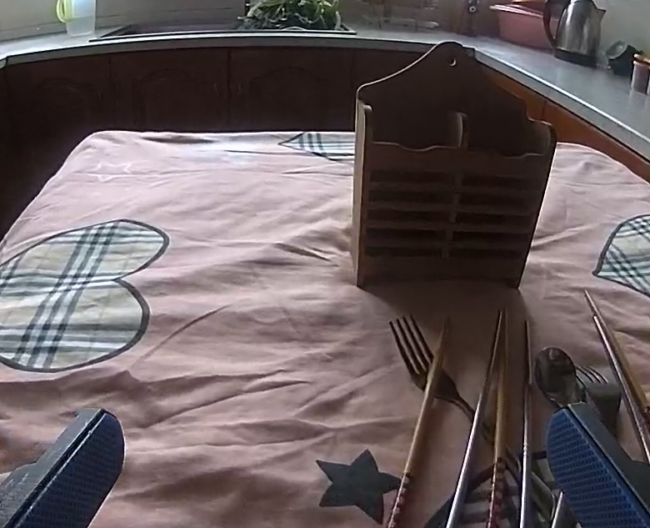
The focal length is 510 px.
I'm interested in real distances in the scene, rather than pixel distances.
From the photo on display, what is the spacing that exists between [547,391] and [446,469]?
90 millimetres

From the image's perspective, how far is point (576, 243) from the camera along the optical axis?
19.03 inches

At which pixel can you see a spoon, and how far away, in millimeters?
(556, 369), 297 millimeters

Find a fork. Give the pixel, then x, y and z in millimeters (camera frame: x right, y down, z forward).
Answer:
(412, 347), at (59, 56, 339)

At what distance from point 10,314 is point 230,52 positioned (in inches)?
46.97

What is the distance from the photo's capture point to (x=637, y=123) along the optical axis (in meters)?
0.775

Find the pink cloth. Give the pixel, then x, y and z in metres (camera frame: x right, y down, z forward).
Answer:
(205, 380), at (-0.072, 0.071, 0.301)

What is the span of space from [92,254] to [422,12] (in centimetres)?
163.3

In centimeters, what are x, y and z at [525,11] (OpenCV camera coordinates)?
(71.6, -90.4, 158.7)

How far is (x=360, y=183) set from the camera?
369 millimetres

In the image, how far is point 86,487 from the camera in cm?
8.7

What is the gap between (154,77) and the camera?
1.363 meters

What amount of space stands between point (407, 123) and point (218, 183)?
0.242 metres

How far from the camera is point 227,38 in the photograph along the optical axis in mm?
1321

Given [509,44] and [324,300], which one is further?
[509,44]

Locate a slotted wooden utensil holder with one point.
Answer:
[451,188]

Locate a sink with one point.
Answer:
(232, 22)

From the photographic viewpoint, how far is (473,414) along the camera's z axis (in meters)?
0.290

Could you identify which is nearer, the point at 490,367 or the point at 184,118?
the point at 490,367

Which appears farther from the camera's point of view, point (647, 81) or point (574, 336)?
point (647, 81)

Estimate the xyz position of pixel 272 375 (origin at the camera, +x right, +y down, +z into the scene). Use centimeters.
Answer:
(-3.3, 6.8, 31.0)

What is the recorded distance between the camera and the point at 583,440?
3.45 inches
